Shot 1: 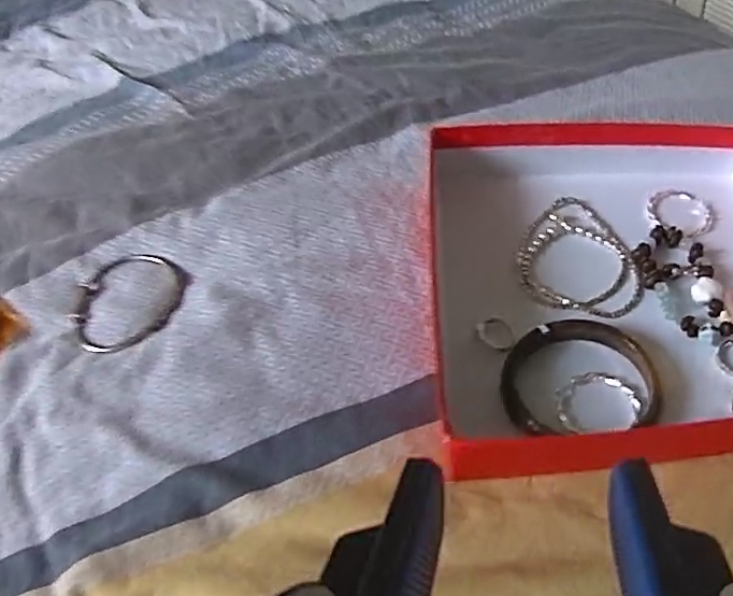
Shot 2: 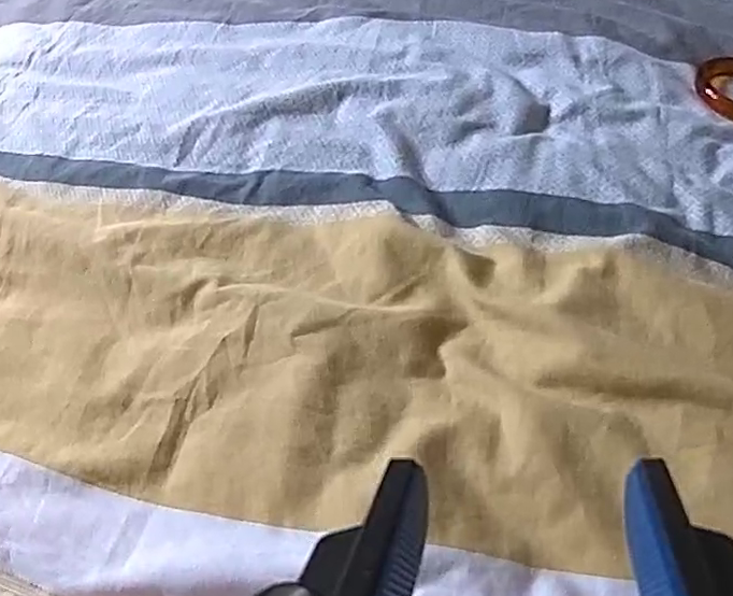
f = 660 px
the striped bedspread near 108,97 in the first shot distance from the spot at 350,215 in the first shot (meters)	0.32
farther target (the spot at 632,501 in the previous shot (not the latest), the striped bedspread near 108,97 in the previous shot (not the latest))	striped bedspread near 108,97 in the previous shot (not the latest)
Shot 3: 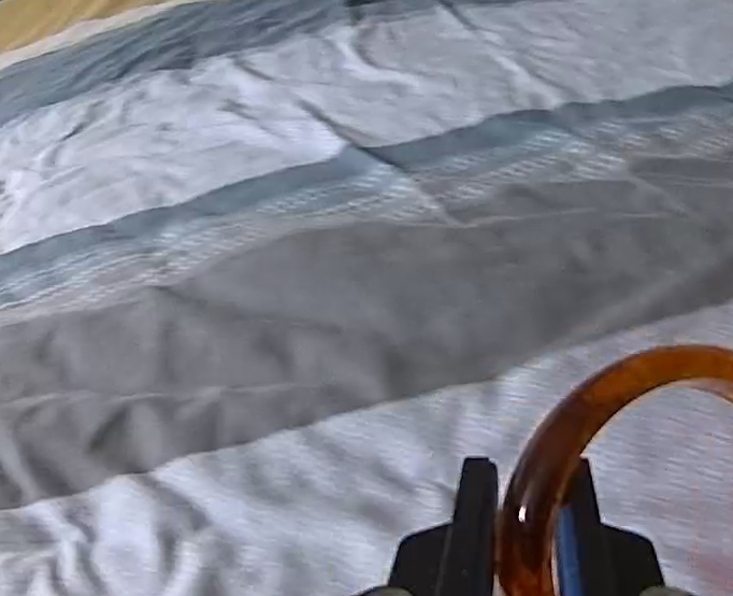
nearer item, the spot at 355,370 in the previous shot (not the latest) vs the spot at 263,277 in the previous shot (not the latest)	spot at 355,370 in the previous shot (not the latest)
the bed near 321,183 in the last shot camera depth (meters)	0.46
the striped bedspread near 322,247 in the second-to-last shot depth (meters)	0.34
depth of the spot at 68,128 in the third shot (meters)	0.68
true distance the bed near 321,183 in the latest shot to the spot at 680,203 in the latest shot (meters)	0.24
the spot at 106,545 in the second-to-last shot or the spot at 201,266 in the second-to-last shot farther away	spot at 201,266 in the second-to-last shot
